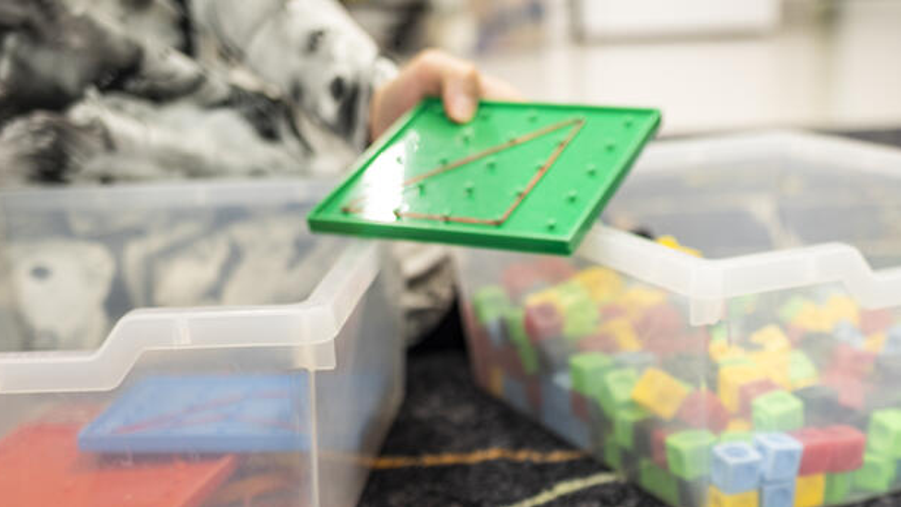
The camera depth at the second clear plastic bin seen at (807,321) is 848 millimeters.
